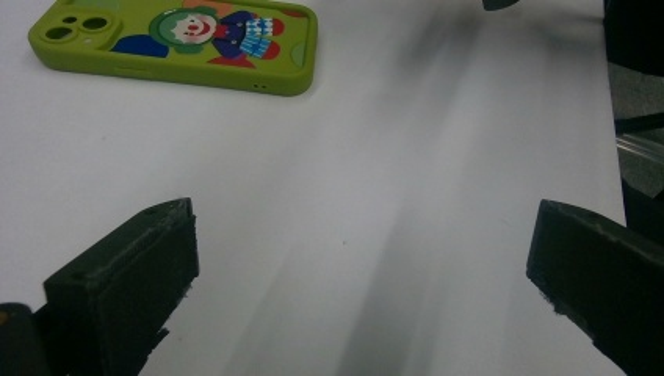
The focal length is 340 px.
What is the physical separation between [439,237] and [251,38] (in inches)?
6.03

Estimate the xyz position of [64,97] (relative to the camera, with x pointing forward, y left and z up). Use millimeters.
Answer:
(171, 135, 45)

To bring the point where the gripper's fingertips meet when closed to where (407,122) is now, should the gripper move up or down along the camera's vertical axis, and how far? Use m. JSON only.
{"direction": "up", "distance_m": 0.043}

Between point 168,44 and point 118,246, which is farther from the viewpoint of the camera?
point 168,44

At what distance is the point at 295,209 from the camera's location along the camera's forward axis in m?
0.152

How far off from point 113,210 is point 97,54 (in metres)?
0.090

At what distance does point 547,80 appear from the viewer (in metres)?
0.233

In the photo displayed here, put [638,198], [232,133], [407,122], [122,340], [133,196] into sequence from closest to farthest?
[122,340], [133,196], [232,133], [407,122], [638,198]

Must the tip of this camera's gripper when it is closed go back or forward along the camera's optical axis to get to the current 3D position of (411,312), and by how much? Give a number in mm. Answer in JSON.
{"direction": "forward", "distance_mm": 21}

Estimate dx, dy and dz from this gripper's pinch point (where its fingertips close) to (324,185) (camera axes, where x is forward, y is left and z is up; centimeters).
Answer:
(4.9, 1.3, 0.7)

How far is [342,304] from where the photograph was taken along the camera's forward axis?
0.432 feet

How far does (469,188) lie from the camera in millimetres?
172

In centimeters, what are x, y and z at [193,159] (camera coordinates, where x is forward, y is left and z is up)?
(16.0, 6.5, 1.3)

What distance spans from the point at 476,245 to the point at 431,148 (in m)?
0.057

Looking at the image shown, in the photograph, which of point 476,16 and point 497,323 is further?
point 476,16

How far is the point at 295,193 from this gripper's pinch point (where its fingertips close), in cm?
5.2

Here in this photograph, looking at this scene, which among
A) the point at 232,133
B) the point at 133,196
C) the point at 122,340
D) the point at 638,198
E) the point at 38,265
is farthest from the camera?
the point at 638,198

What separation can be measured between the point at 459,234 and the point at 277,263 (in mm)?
83

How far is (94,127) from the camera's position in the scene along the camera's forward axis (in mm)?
163

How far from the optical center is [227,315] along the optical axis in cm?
12.4

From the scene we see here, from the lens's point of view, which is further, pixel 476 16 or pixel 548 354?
pixel 476 16

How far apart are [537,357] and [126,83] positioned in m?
0.232

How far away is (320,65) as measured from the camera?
21.0 centimetres

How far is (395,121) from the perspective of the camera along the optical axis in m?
0.192

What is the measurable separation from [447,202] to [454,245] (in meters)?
0.022

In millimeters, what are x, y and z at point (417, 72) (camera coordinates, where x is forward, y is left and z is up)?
(218, -56, 74)

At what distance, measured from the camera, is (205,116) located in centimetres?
17.5
